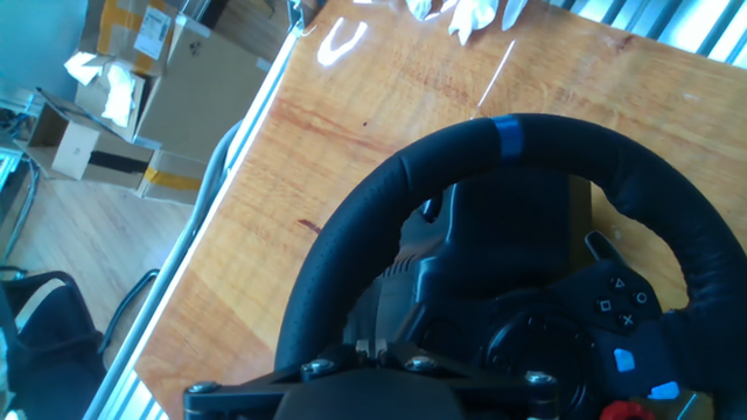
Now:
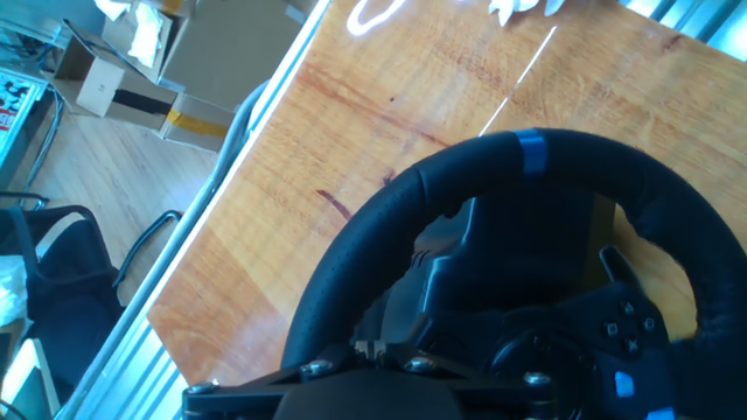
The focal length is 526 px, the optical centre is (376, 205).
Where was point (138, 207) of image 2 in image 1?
[119, 269]
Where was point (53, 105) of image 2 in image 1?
[28, 176]
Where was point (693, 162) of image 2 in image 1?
[660, 152]
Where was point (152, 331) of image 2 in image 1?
[140, 383]
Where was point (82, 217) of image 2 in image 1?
[62, 283]
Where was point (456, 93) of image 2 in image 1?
[427, 112]
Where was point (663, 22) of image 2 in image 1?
[614, 25]
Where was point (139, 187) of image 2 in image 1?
[120, 248]
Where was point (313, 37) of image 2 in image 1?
[283, 74]
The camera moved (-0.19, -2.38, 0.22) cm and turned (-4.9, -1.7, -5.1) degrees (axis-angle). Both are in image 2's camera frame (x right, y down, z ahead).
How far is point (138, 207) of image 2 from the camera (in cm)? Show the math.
Match in image 1: (119, 269)
Lens distortion: small
Without the rotation = (119, 269) rotated by (4.9, 1.7, 5.1) degrees = (137, 201)
Parallax in y = 201 - 207 = -6 px, too small to triangulate
Estimated depth ≈ 209.5 cm
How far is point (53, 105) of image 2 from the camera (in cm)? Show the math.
Match in image 1: (28, 176)
Lens distortion: small
Without the rotation = (28, 176) rotated by (4.9, 1.7, 5.1) degrees = (52, 102)
Parallax in y = 102 - 105 = -3 px, too small to triangulate
Estimated depth ≈ 252.5 cm
